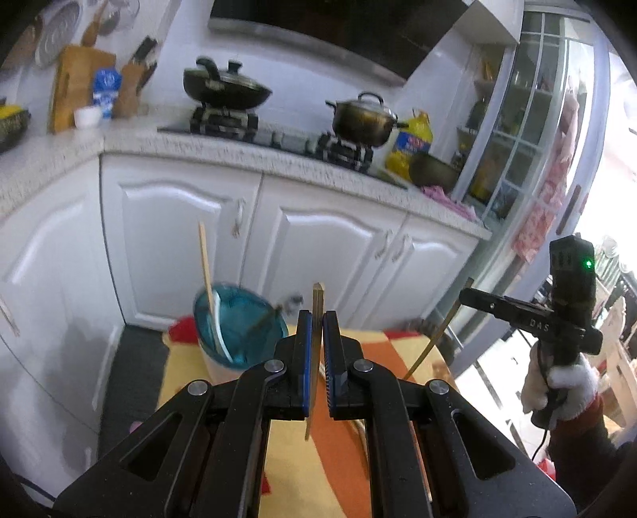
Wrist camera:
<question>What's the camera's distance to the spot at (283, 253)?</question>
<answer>71.0cm</answer>
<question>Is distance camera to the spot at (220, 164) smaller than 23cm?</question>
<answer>no</answer>
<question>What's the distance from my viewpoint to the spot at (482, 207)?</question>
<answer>93.9cm</answer>
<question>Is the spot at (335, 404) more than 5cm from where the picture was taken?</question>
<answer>yes</answer>
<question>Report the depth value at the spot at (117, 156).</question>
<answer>41.8cm</answer>
